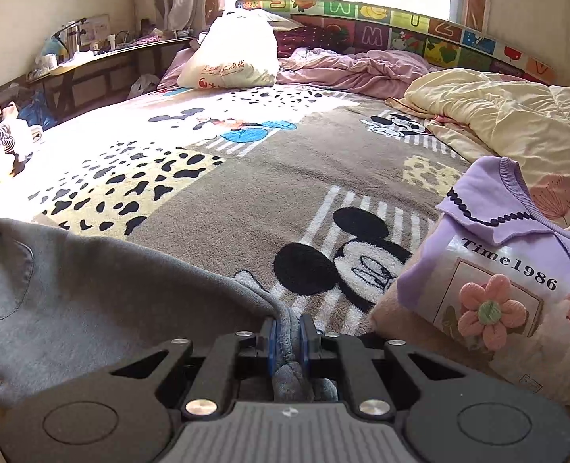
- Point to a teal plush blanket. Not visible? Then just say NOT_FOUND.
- NOT_FOUND
- Estimate the camera's range to the surface at x=450, y=66.
- 109.1cm
- Locate any blanket and estimate the distance from the camera (cm). Not visible? Then just say NOT_FOUND.
- x=252, y=190, 38.4cm
- Please compute the straight-line distance between the surface at x=123, y=25 and the surface at x=312, y=203.
- 225.1cm
